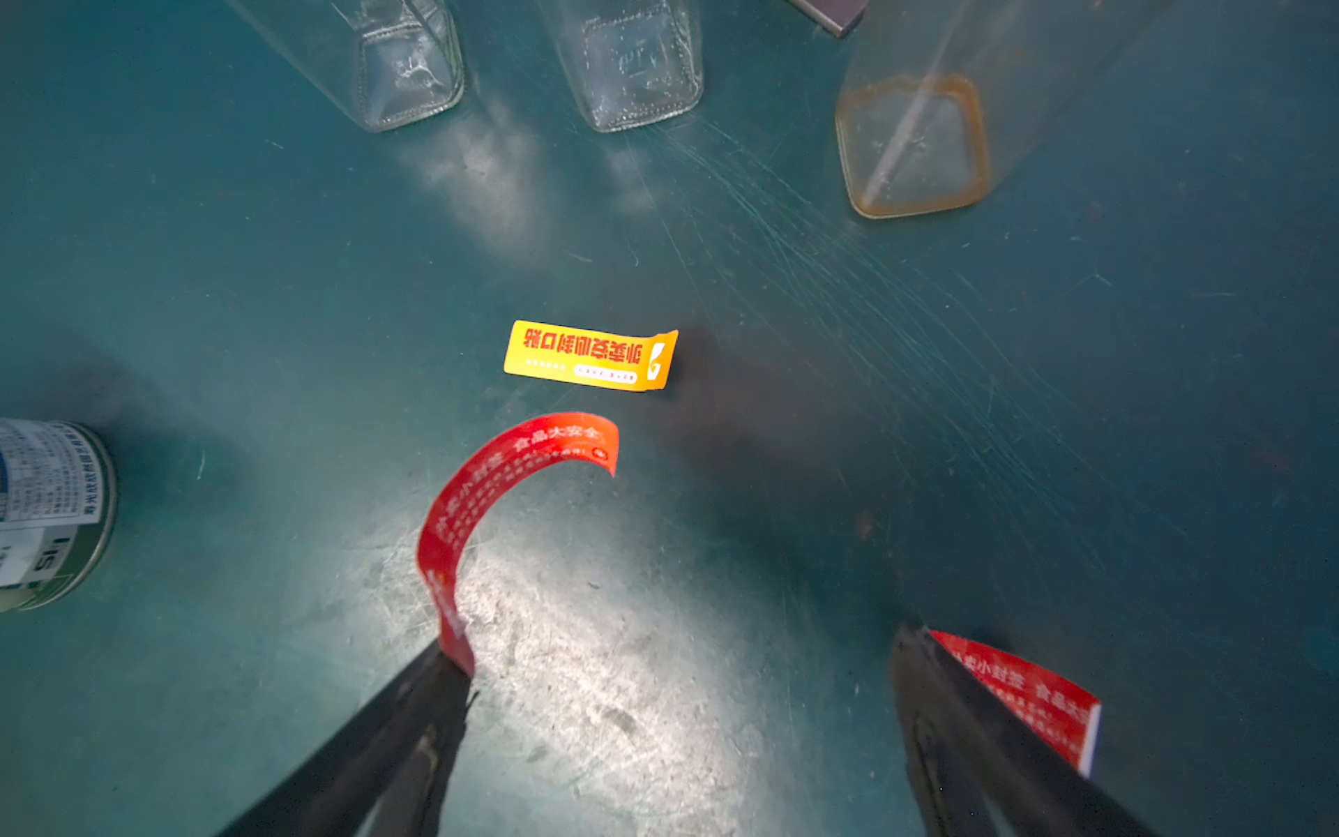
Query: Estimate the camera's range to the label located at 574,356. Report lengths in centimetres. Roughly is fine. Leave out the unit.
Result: 19
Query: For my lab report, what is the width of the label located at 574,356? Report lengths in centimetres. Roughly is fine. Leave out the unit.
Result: 2
